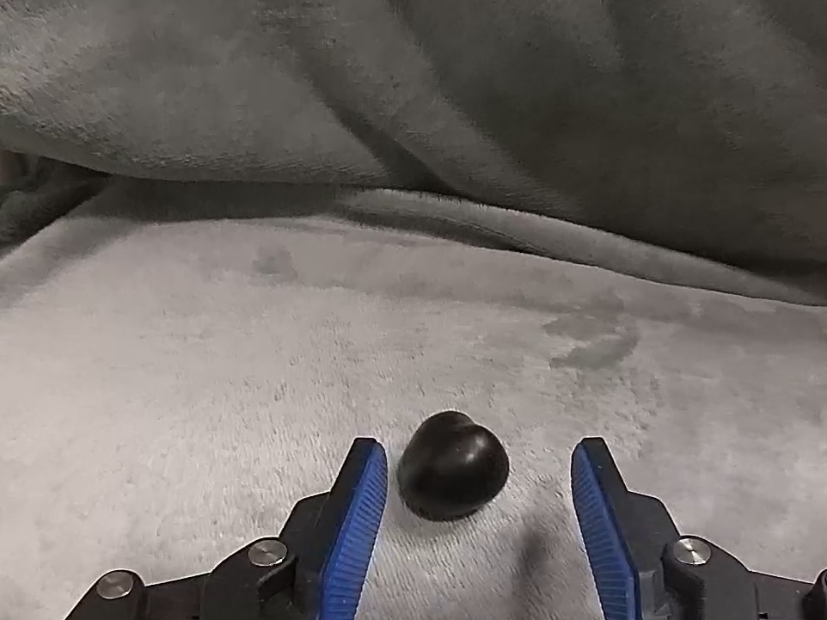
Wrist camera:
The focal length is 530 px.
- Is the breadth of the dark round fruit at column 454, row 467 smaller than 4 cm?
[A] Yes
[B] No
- [A] Yes
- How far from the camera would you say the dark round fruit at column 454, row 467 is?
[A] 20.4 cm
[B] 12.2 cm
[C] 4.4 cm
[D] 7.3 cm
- [B] 12.2 cm
